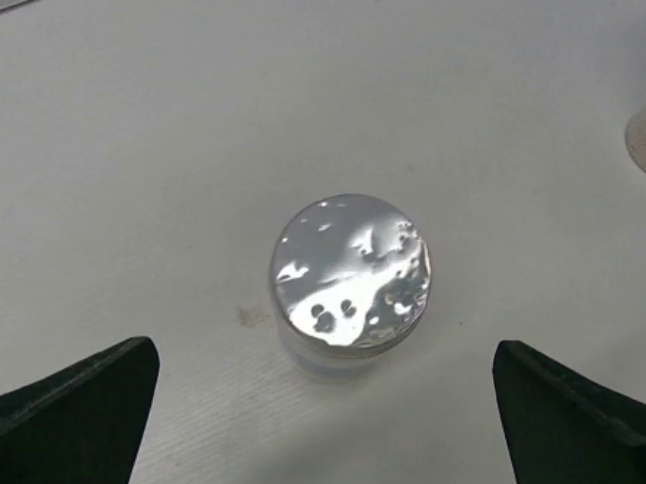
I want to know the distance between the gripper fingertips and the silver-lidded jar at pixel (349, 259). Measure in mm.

53

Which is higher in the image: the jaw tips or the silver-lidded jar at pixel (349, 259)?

the silver-lidded jar at pixel (349, 259)

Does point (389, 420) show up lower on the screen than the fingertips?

yes

